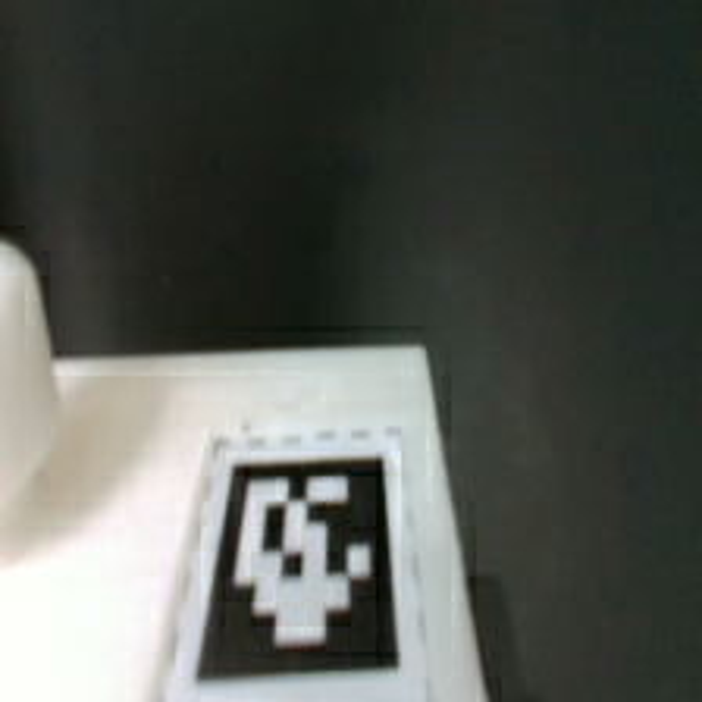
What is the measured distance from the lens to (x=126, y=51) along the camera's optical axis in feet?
0.373

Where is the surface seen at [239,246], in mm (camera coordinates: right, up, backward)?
(-30, 14, -127)

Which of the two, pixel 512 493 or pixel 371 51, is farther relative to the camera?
pixel 512 493

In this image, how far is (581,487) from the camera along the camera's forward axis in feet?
0.492

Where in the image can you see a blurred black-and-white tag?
(299, 556)

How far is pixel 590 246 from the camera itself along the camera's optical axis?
0.129 meters

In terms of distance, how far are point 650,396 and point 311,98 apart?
106 millimetres

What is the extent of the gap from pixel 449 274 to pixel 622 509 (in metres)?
0.072

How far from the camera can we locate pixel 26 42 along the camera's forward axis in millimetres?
112

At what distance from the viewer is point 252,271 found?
129 millimetres

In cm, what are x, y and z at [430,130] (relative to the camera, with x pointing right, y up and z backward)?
(1.8, 2.9, -12.0)

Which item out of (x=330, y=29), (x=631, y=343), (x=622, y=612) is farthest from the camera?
(x=622, y=612)

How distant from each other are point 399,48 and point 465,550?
3.48 inches

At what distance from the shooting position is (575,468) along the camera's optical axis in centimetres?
14.8

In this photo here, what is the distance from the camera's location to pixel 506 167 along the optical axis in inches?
4.85

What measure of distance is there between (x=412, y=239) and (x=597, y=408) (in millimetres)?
62

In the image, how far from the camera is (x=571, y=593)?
0.529ft

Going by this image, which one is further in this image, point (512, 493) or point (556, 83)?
point (512, 493)
